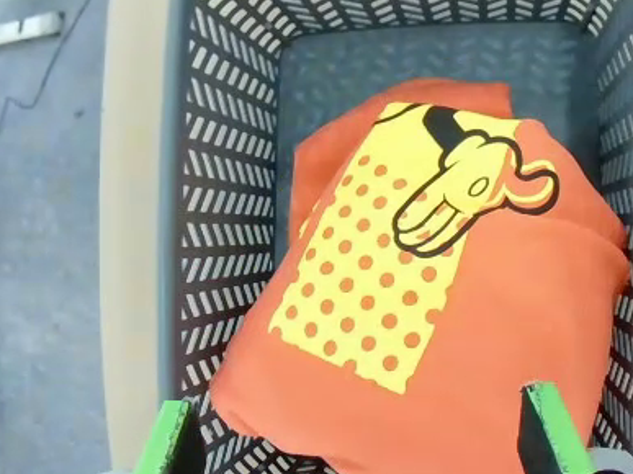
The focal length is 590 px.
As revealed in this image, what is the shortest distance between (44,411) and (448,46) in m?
1.543

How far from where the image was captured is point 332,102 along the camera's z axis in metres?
0.363

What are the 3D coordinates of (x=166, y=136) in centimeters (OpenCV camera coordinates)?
(-6.9, -4.5, 26.4)

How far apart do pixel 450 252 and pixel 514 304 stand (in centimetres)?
3.3

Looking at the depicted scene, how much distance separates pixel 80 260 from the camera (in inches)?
56.40

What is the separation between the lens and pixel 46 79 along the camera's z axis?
1.479 m

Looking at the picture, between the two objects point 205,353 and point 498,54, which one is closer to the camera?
point 205,353

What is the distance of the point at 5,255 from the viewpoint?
1519 mm

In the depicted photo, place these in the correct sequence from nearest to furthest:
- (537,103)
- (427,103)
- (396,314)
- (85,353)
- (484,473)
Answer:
(484,473), (396,314), (427,103), (537,103), (85,353)

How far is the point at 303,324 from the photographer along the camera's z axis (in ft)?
0.811

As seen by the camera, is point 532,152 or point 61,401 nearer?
point 532,152

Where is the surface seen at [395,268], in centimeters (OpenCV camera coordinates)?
(3.1, 1.3, 23.7)

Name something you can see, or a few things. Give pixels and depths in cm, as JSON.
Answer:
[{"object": "orange-red T-shirt", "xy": [450, 324], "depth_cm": 22.1}]

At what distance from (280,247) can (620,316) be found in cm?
20.8

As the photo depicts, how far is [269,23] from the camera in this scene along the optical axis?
335 millimetres

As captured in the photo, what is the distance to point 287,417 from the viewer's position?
0.769 feet

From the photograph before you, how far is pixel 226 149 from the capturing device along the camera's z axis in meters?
0.310

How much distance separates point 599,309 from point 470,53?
184mm
